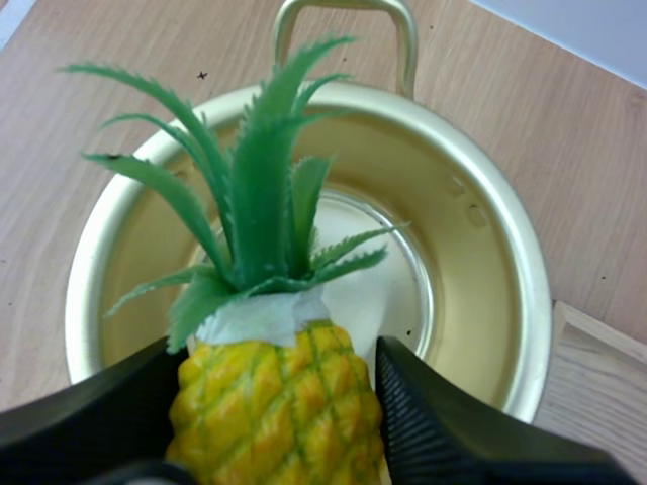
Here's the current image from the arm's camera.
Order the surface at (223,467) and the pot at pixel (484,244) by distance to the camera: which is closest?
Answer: the surface at (223,467)
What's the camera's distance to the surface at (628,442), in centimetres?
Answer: around 19.5 centimetres
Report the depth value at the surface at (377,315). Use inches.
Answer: around 7.8 inches
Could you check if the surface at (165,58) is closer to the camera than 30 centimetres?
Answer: yes
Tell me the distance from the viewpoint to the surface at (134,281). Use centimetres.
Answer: around 15.0 centimetres
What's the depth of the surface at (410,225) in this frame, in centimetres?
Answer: around 19.4 centimetres
